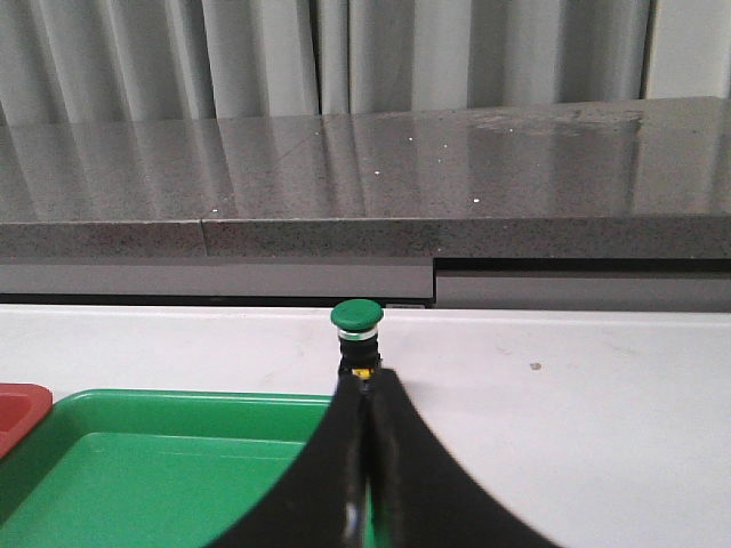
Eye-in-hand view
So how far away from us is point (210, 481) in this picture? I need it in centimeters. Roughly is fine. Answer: 37 centimeters
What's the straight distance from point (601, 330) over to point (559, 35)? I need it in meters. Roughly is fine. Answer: 0.69 meters
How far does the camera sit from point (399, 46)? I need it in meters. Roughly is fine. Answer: 1.11 meters
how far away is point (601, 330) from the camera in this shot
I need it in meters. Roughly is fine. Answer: 0.50 meters
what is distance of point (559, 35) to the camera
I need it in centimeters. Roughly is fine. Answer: 99 centimeters
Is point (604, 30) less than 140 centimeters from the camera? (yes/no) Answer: yes
